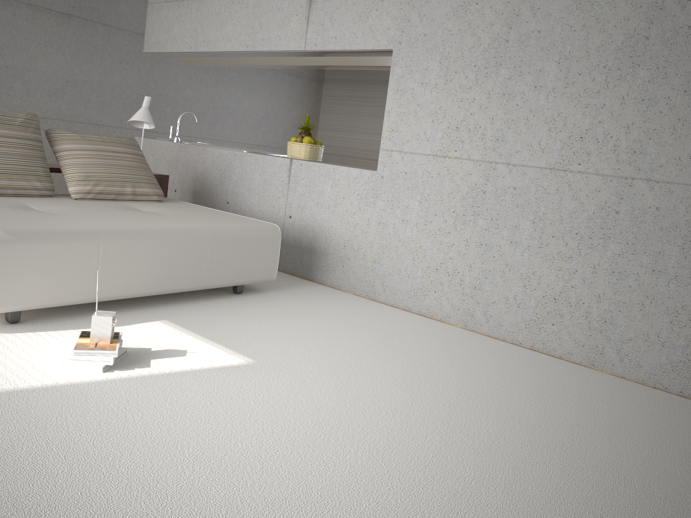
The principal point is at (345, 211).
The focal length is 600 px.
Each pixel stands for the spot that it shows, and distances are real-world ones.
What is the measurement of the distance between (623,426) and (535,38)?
2419mm

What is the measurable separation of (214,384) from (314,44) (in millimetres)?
3306

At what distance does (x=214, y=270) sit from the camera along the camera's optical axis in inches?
159

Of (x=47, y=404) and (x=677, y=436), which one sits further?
(x=677, y=436)

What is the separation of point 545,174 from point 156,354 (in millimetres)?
2596

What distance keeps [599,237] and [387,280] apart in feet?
5.31

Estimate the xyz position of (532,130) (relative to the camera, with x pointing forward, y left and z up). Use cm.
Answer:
(393, -123, 53)

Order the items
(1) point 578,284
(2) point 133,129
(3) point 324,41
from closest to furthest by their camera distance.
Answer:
1. (1) point 578,284
2. (3) point 324,41
3. (2) point 133,129

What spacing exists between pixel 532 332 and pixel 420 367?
3.39ft

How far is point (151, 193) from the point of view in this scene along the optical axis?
16.0ft

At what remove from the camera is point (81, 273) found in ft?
10.8

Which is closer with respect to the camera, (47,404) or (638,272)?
(47,404)

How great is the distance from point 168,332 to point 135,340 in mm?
225

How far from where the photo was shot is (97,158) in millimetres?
4662

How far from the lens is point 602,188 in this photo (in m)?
3.65

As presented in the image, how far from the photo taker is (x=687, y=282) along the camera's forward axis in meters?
3.36

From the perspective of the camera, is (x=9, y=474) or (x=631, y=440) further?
(x=631, y=440)

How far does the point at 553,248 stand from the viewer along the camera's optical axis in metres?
3.84

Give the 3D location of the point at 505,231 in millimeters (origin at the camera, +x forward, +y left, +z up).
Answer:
(4039, -1085, -133)

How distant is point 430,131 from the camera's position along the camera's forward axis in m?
4.41

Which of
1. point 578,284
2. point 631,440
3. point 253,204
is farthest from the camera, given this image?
point 253,204

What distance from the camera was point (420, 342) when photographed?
147 inches

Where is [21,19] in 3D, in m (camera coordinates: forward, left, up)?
(6.54, 3.55, 2.10)
